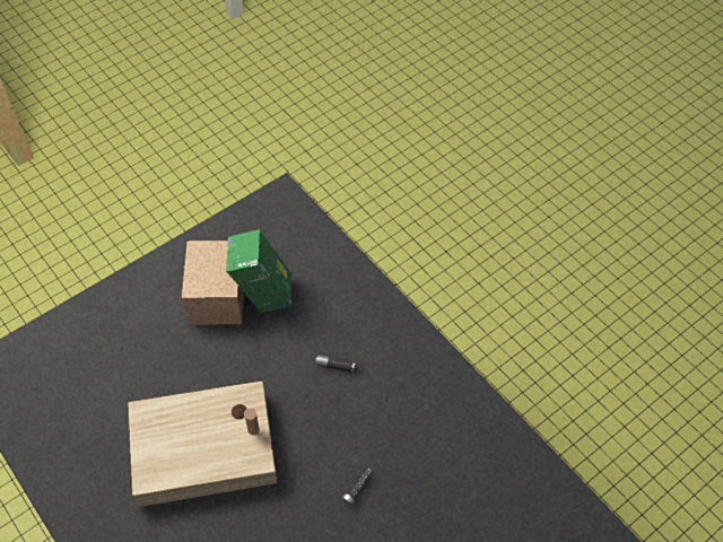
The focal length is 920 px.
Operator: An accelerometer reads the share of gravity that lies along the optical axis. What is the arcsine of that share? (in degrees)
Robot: 56
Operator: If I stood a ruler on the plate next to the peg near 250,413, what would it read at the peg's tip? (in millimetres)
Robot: 44
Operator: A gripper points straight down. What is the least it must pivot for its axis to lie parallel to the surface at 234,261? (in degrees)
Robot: 70
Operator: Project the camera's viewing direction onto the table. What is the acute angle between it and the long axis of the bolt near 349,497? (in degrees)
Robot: 34
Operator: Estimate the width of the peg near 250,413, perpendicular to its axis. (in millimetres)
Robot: 14
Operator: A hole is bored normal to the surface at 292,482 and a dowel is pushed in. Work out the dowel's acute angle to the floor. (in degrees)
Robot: 90
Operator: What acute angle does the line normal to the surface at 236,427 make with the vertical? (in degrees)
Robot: 0
